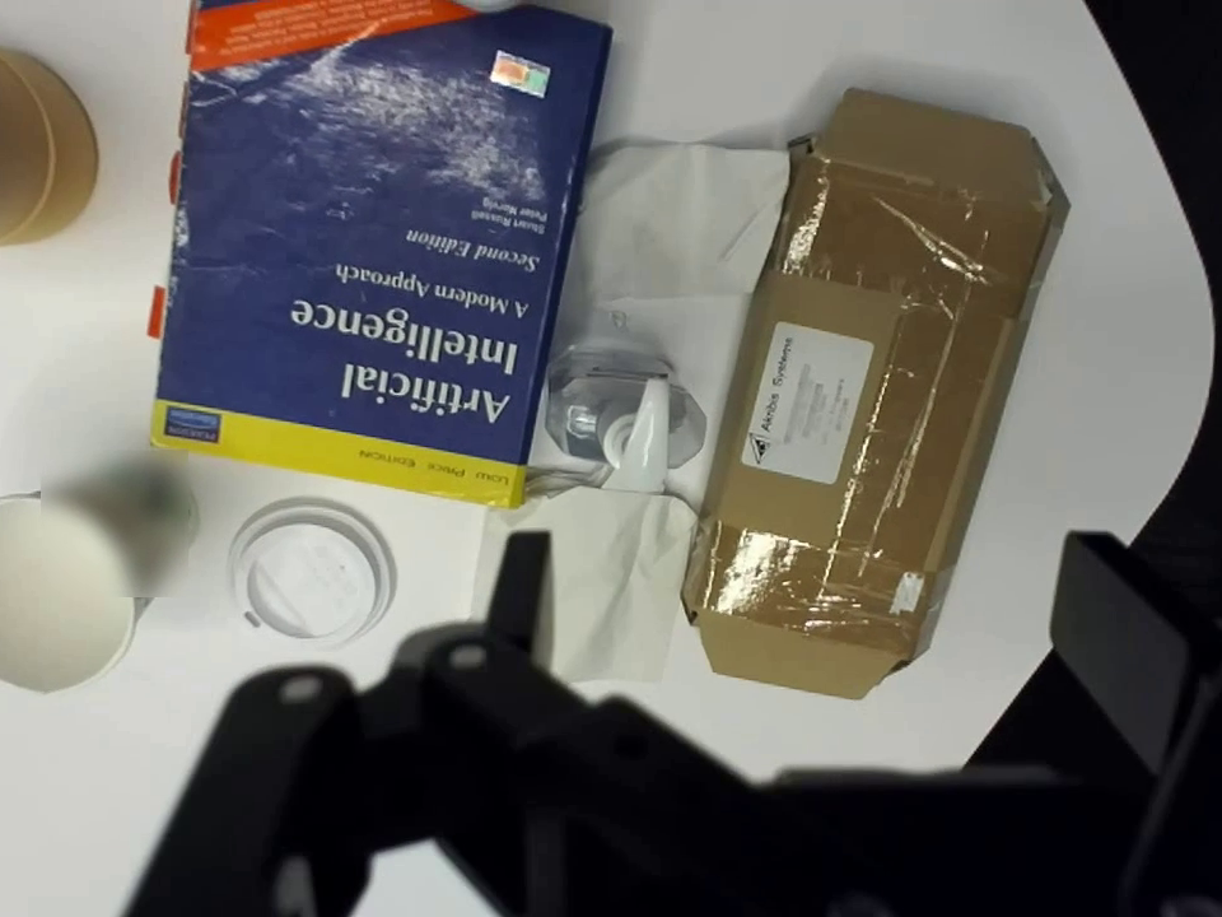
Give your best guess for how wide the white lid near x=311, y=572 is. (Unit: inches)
3.6 in.

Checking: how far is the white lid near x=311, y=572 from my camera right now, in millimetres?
518 mm.

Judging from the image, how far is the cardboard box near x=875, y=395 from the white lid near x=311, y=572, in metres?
0.320 m.

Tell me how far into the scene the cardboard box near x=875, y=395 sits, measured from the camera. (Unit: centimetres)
48.4 cm.

